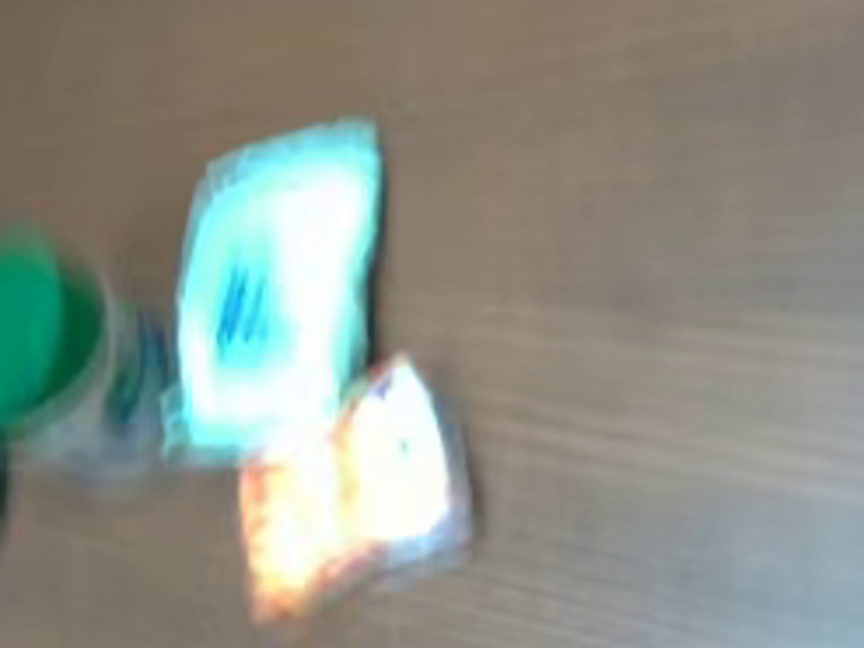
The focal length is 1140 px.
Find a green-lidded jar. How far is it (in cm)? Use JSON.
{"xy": [40, 359], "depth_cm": 37.0}
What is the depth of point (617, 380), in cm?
37.8
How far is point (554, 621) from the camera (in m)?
0.355
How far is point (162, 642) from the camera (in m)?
0.406
